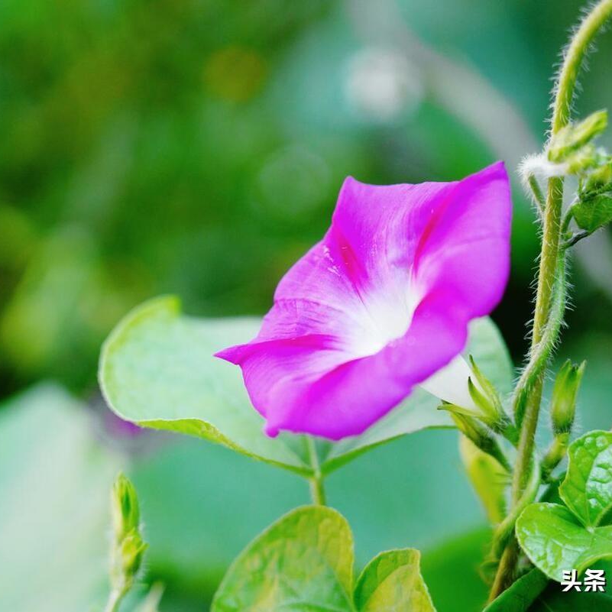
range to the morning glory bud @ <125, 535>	23 cm.
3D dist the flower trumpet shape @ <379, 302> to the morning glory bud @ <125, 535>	6 cm.
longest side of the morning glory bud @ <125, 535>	2 cm.
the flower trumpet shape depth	24 cm.
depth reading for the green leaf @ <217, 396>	27 cm.
